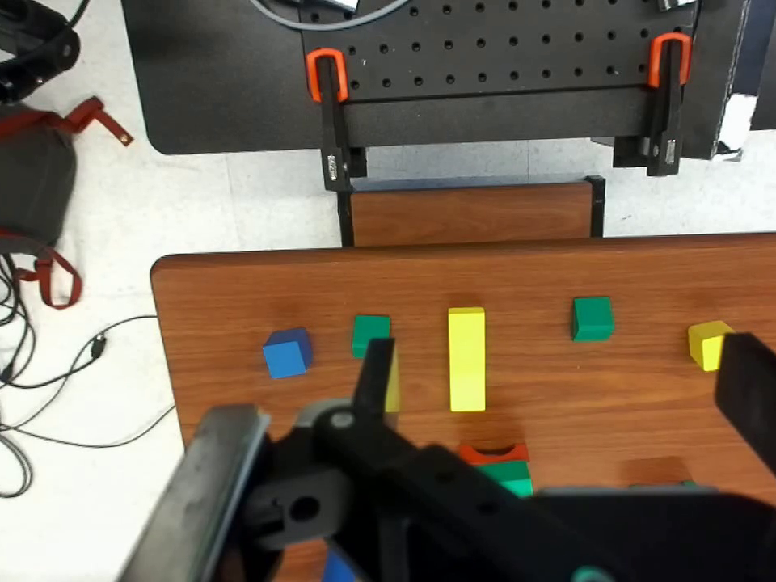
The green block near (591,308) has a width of 0.03 meters.
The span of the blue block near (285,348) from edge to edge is 0.04 meters.
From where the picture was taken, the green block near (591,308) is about 0.49 meters away.
